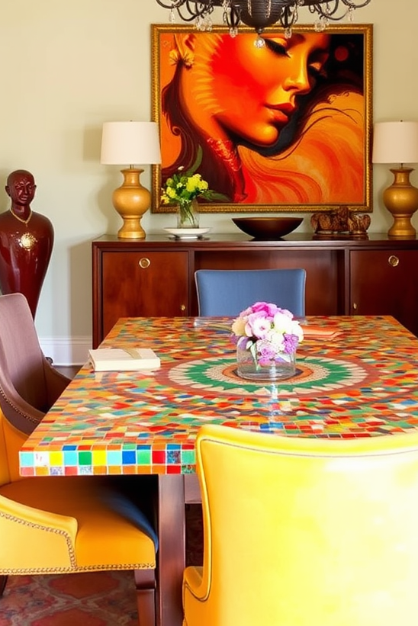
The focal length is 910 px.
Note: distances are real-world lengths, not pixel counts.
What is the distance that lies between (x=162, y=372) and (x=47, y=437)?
2.16 ft

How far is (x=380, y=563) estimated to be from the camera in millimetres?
1404

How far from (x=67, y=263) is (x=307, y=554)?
4.72 metres

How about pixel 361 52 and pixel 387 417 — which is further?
pixel 361 52

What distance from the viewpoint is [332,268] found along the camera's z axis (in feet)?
17.9

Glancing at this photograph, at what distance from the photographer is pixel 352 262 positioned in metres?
5.31

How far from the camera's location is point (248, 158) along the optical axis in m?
5.76

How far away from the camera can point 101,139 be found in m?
5.69

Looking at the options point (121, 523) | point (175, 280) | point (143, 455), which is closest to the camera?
point (143, 455)

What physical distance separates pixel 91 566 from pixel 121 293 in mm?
3274

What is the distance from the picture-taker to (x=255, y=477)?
4.47 feet

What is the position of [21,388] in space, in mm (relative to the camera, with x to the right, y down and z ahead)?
(-589, 235, 2942)

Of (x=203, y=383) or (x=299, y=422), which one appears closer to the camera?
(x=299, y=422)

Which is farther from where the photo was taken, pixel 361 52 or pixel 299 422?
pixel 361 52

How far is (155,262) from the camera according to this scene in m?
5.34

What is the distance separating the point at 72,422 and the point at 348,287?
342cm

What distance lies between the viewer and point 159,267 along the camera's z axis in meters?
5.34

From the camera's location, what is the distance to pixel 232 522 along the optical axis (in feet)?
4.63

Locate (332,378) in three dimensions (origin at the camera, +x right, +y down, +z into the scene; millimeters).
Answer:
(337, 178, 2503)

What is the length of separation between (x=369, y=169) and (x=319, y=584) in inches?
181

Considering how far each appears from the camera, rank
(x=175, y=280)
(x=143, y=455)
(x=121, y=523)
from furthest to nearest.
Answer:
(x=175, y=280), (x=121, y=523), (x=143, y=455)

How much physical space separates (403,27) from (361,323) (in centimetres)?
294

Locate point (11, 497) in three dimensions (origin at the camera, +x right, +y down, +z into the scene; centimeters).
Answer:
(-52, 48, 248)
